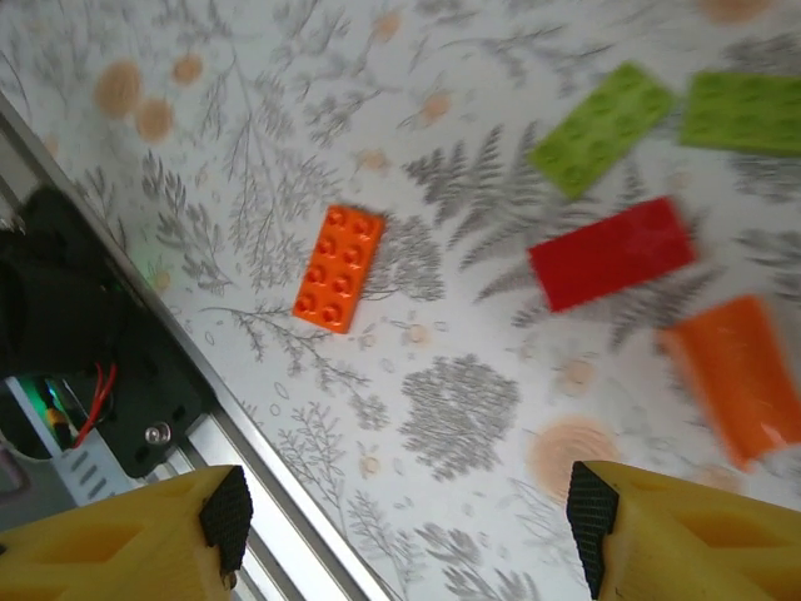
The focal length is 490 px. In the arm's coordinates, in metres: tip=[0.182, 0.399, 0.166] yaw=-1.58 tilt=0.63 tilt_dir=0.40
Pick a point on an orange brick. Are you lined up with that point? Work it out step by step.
Orange brick: pixel (339, 266)
Spot straight below the gripper: (494, 412)
Gap right in the image: about -0.075 m
Gap up in the image: about 0.075 m
Image right, in the arm's axes = (cos(yaw), sin(yaw)) = (cos(-1.58), sin(-1.58)) = (-0.009, -1.000)
Image up, in the arm's axes = (-sin(yaw), cos(yaw)) = (1.000, -0.009)
Move = gap right * image right + gap up * image up = -0.075 * (-0.009, -1.000) + 0.075 * (1.000, -0.009) = (0.076, 0.074) m
New position = tip + move = (0.182, 0.399) + (0.076, 0.074) = (0.258, 0.473) m
Length of the move = sqrt(0.076^2 + 0.074^2) = 0.106 m
Lined up (within 0.02 m)? 0.106 >= 0.02, so no
